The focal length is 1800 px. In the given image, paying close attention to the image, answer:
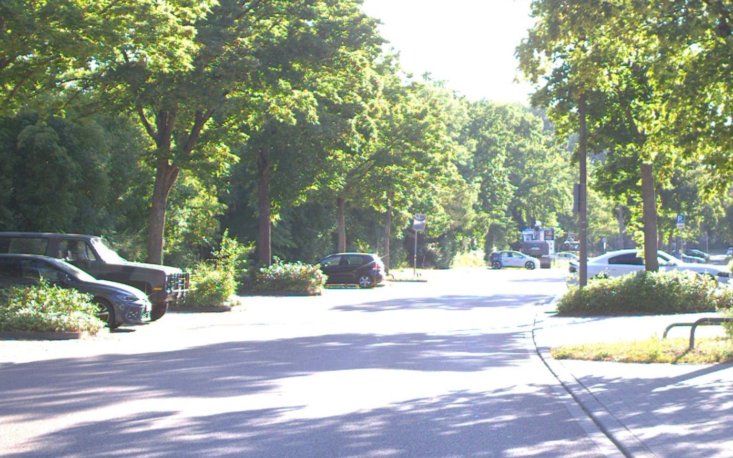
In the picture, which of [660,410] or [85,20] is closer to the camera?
[660,410]

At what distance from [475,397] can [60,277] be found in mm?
17185

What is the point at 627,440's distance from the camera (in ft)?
45.4

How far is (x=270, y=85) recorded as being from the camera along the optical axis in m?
51.3

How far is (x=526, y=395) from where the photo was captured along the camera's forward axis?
1775cm

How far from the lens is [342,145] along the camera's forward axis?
68.3m

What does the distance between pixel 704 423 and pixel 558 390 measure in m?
3.66

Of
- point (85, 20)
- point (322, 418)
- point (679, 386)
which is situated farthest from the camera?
point (85, 20)

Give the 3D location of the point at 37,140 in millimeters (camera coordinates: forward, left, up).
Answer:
(56605, 10272, 2746)

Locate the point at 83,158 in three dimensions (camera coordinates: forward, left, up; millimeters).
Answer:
(54419, 8511, 2123)

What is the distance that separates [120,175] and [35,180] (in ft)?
8.94

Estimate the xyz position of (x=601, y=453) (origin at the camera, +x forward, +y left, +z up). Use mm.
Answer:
(12988, -1698, -1609)

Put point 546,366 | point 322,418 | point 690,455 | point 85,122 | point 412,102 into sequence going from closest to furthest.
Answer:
point 690,455 → point 322,418 → point 546,366 → point 85,122 → point 412,102

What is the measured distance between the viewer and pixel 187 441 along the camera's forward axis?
13.3 metres

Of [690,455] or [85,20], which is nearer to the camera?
[690,455]

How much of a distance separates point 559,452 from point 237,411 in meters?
3.81

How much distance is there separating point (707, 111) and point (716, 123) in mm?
519

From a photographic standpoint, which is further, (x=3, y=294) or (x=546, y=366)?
(x=3, y=294)

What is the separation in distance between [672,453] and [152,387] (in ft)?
24.2

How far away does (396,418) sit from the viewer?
15.4 m

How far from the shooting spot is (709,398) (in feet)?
54.9

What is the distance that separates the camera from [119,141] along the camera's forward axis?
55.9 meters

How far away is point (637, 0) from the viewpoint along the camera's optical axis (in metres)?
21.2
